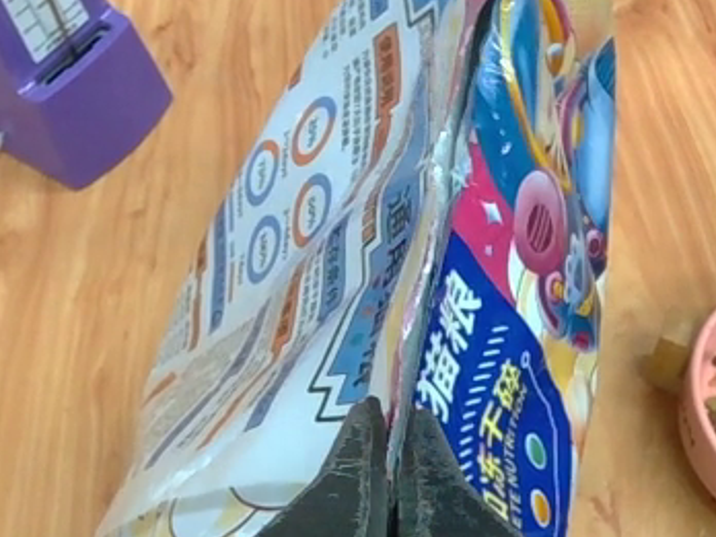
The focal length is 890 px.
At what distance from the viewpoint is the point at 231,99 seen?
0.59 metres

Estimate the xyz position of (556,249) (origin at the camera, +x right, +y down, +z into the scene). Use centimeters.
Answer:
(6.4, -0.6, 28.5)

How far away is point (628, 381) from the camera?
448 millimetres

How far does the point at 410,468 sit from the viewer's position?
11.2 cm

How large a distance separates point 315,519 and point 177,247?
439 mm

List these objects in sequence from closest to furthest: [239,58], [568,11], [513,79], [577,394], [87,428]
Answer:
[513,79], [568,11], [577,394], [87,428], [239,58]

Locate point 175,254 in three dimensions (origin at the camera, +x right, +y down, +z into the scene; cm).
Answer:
(-10.4, -0.8, 51.8)

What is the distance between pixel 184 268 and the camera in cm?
51.2

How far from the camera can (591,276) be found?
323mm

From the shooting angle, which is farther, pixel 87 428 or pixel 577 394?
pixel 87 428

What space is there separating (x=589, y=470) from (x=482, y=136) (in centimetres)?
23.2

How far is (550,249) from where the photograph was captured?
11.08 inches

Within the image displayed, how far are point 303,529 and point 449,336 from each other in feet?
0.50

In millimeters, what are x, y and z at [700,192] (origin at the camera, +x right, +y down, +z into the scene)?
(201, -44, 513)

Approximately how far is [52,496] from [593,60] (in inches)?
12.74

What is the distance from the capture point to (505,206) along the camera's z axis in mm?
259

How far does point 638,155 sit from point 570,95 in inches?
9.99

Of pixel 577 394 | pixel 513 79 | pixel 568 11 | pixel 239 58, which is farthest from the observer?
pixel 239 58

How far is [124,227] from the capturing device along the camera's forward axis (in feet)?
1.75

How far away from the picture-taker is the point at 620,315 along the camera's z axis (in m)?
0.47

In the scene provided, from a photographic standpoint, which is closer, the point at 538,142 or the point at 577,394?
the point at 538,142

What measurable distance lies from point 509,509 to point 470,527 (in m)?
0.16

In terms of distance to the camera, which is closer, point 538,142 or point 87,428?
point 538,142
